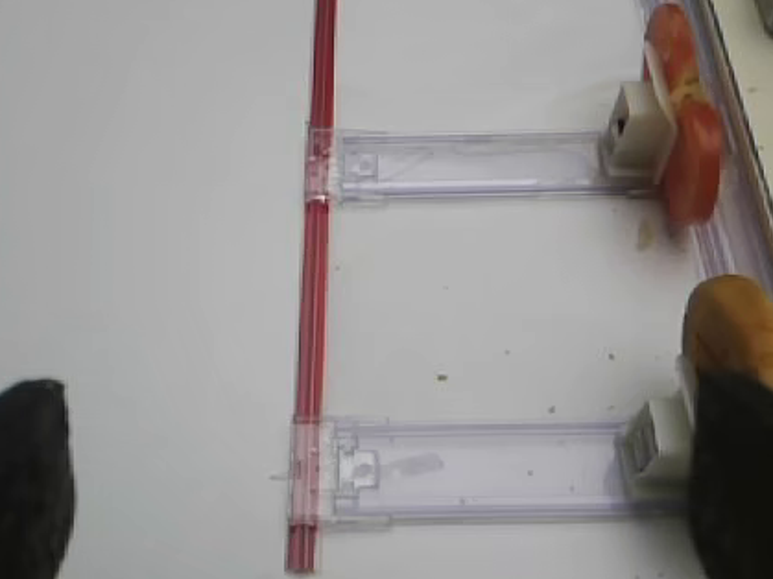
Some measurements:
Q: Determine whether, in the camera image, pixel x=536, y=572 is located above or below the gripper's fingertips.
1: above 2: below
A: 2
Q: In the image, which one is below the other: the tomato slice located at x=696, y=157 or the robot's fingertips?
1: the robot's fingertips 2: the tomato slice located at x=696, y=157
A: 1
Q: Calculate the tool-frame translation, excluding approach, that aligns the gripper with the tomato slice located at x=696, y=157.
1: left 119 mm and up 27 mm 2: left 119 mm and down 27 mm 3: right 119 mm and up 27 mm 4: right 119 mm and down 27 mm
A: 4
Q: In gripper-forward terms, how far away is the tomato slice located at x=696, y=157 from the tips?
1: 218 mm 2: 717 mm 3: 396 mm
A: 1
